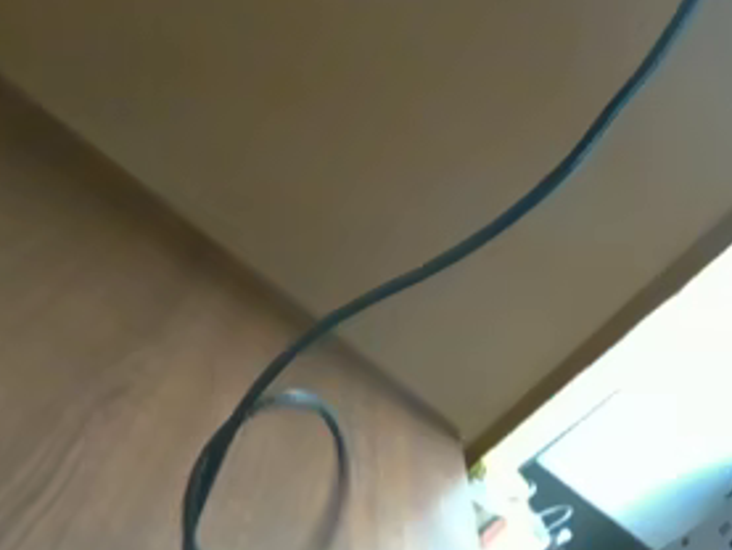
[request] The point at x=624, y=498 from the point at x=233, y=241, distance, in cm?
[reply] 227.2
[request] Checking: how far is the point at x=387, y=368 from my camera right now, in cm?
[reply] 107.8
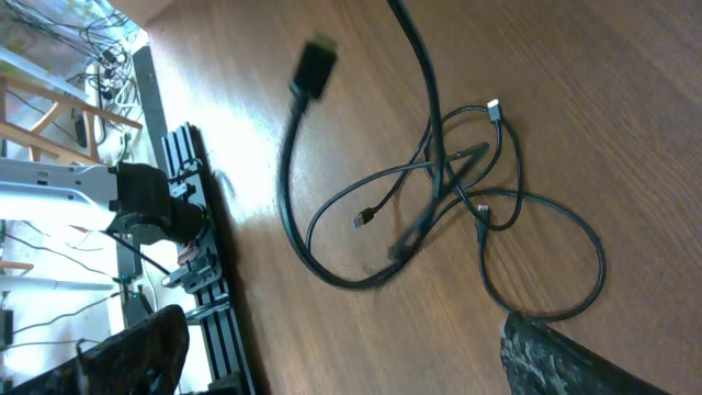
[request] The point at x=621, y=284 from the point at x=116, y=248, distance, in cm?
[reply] 199.2
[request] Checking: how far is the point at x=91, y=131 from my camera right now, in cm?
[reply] 170.5
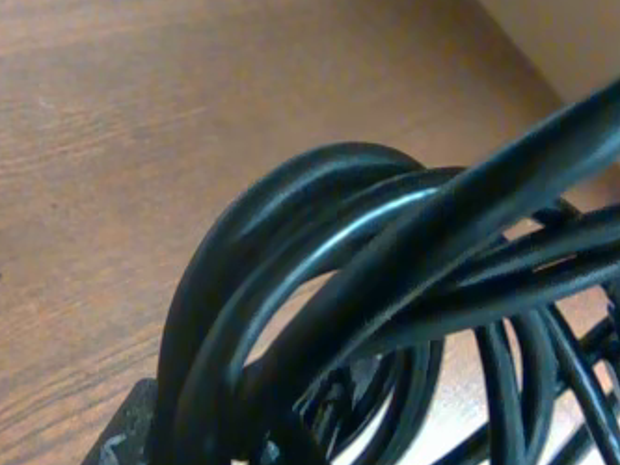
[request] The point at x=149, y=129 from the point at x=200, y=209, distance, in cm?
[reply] 7.8
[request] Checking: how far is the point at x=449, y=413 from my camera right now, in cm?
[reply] 50.0
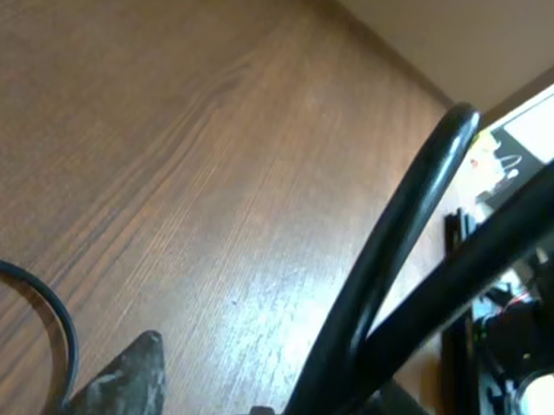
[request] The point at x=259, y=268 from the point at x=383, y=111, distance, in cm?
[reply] 38.9
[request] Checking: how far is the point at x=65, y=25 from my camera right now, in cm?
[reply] 39.8
